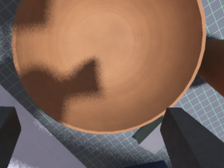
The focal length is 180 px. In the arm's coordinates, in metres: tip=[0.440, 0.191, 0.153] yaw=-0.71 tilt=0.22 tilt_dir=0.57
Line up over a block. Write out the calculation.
Block: at (151, 136)
Going straight down, the gripper lands at: (84, 58)
Error right in the picture ≈ 0.087 m
Error up in the picture ≈ -0.101 m
Picture right, in the arm's axes = (cos(yaw), sin(yaw)) = (cos(-0.71), sin(-0.71)) = (0.758, -0.652)
Picture up, in the arm's axes = (-sin(yaw), cos(yaw)) = (0.652, 0.758)
Move = error right × picture right + error up × picture up = 0.087 × (0.758, -0.652) + (-0.101) × (0.652, 0.758) = (0.000, -0.133) m
Target = tip + move = (0.440, 0.191) + (0.000, -0.133) = (0.440, 0.058) m
Length of the move = √(0.000² + (-0.133)²) = 0.133 m
Lined up to begin with (within 0.02 m)? 0.133 ≥ 0.02, so no
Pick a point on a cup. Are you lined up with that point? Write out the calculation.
Cup: at (223, 68)
Going straight down, the gripper lands at: (84, 58)
Error right in the picture ≈ 0.124 m
Error up in the picture ≈ 0.005 m (as if seen from straight overhead; perspective puts the point's pixel below the landing spot)
Picture right, in the arm's axes = (cos(yaw), sin(yaw)) = (cos(-0.71), sin(-0.71)) = (0.758, -0.652)
Picture up, in the arm's axes = (-sin(yaw), cos(yaw)) = (0.652, 0.758)
Move = error right × picture right + error up × picture up = 0.124 × (0.758, -0.652) + 0.005 × (0.652, 0.758) = (0.097, -0.077) m
Target = tip + move = (0.440, 0.191) + (0.097, -0.077) = (0.537, 0.114) m
Length of the move = √(0.097² + (-0.077)²) = 0.124 m
Lined up (within 0.02 m)? 0.124 ≥ 0.02, so no
